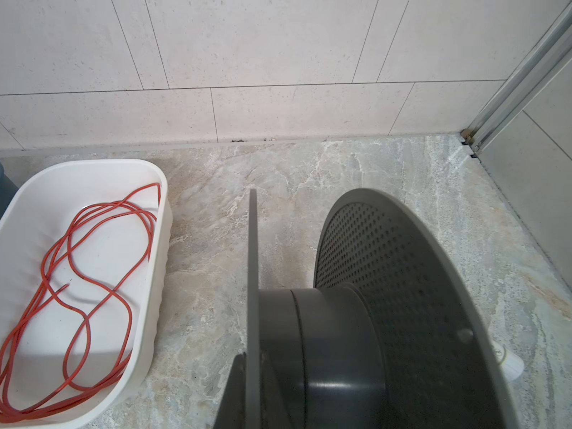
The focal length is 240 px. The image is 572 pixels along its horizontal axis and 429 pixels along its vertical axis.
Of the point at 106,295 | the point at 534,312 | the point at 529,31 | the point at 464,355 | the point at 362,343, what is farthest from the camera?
the point at 529,31

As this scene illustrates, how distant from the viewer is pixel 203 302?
25.4 centimetres

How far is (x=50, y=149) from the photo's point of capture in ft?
1.217

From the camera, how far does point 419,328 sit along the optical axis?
0.312 ft

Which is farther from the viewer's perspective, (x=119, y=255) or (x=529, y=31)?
(x=529, y=31)

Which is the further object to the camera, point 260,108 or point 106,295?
point 260,108

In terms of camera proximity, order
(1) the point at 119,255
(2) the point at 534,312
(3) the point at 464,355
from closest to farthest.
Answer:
1. (3) the point at 464,355
2. (1) the point at 119,255
3. (2) the point at 534,312

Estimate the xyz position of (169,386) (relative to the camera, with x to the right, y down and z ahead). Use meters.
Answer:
(-0.111, 0.154, 0.208)

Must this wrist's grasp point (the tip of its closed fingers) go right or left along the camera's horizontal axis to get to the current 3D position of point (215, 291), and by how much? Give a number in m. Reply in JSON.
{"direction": "left", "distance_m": 0.068}

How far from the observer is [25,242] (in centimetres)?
22.4

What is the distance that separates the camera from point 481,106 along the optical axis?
1.520 feet

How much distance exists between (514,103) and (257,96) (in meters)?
0.392

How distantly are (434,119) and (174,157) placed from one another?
44.7cm

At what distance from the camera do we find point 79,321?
22.4cm

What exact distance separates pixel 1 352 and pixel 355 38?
1.682 ft

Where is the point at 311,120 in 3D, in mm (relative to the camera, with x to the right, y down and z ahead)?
(39, -147, 429)

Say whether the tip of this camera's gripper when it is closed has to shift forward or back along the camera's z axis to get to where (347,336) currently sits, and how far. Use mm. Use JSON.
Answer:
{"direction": "forward", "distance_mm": 36}

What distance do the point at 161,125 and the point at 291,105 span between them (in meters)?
0.215

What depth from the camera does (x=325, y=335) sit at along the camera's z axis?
0.124 m

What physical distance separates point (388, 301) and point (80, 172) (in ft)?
1.127

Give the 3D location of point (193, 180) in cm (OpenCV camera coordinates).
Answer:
(-13.9, -4.7, 34.5)

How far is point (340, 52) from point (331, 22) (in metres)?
0.037

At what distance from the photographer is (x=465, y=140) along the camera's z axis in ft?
1.610

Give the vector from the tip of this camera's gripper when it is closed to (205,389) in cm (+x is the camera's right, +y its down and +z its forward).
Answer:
(-6.3, 10.0, 12.2)

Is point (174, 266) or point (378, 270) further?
point (174, 266)

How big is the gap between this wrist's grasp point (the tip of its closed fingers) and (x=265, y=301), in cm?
4.6

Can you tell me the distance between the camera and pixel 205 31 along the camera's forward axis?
30.4cm
